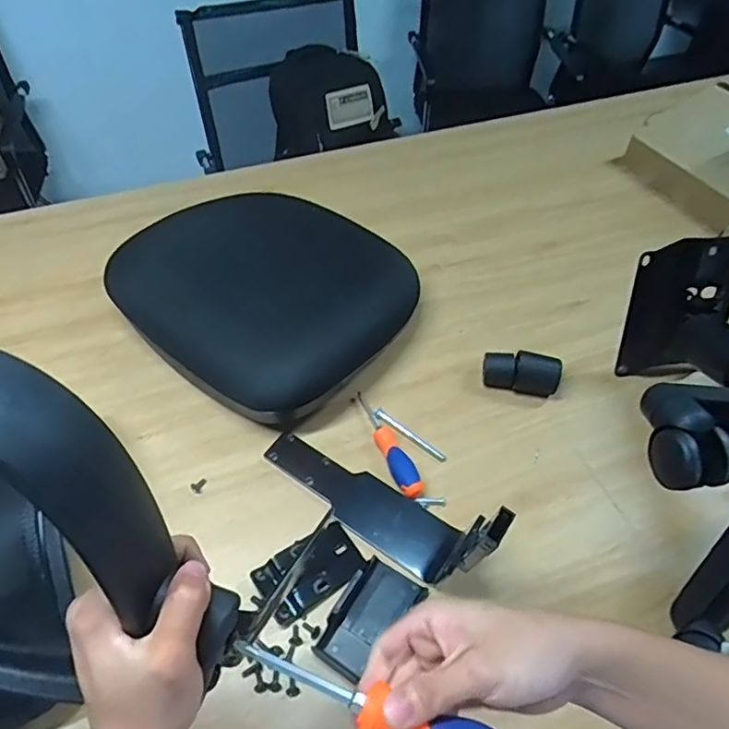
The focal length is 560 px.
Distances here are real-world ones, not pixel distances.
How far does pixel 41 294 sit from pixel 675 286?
105.1 centimetres

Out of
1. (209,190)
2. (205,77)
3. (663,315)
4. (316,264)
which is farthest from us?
(205,77)

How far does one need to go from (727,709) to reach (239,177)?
1296 millimetres

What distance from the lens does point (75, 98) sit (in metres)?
2.071

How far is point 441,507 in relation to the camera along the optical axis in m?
0.729

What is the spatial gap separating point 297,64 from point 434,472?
1.255 meters

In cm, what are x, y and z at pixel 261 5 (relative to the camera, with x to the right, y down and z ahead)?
(-25.7, -89.5, 140.0)

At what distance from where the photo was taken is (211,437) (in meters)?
0.805

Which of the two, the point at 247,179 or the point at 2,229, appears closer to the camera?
the point at 2,229

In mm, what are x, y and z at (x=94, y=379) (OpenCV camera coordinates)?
(-420, 24, 873)

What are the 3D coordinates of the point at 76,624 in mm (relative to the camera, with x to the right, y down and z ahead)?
(-146, 131, 283)

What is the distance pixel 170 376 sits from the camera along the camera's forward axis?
2.875 feet

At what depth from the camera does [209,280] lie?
2.878 ft

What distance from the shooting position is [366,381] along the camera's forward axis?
2.833 ft

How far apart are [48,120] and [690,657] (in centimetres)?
251.8

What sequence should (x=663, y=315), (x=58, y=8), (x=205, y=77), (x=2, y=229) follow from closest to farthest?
(x=663, y=315), (x=2, y=229), (x=205, y=77), (x=58, y=8)

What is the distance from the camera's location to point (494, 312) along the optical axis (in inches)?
37.39

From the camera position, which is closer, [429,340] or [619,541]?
[619,541]

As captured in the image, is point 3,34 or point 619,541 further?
point 3,34

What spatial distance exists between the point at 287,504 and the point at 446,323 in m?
0.404

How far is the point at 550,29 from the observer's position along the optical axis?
2246mm

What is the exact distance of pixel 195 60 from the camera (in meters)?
1.429

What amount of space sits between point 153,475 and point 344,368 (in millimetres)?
308
